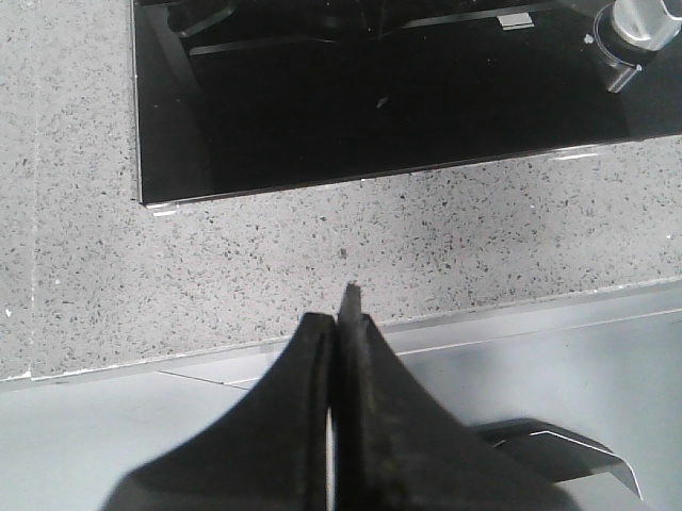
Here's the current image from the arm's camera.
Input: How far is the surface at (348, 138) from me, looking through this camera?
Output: 308 millimetres.
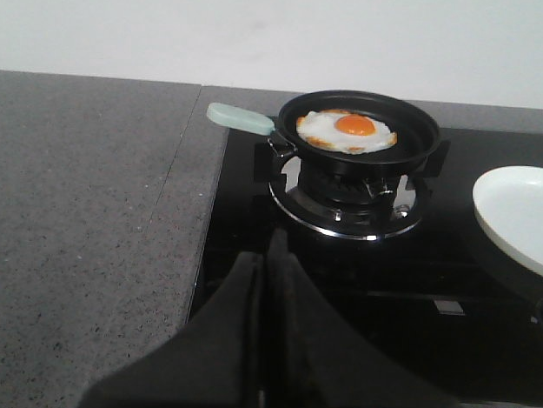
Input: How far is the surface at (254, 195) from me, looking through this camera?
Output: 467 millimetres.
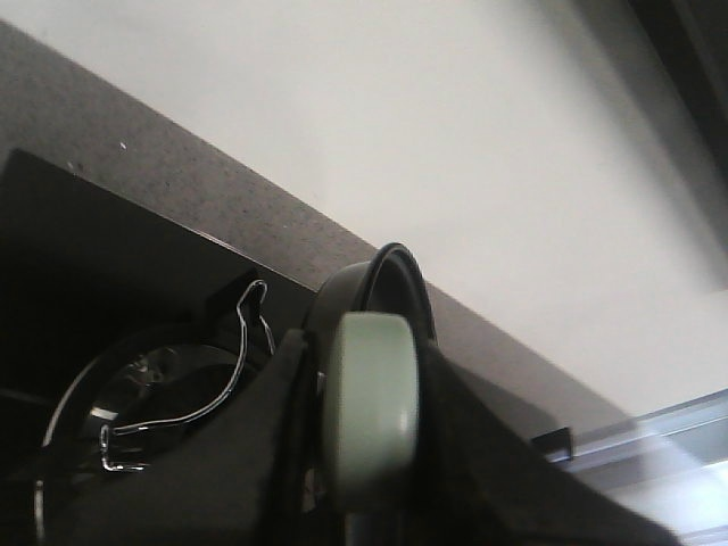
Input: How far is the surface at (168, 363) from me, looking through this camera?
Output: 326 millimetres.
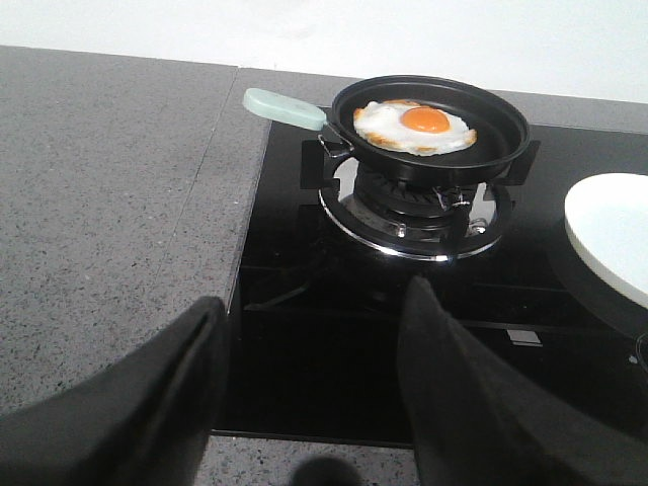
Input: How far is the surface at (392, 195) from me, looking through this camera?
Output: 412 millimetres.
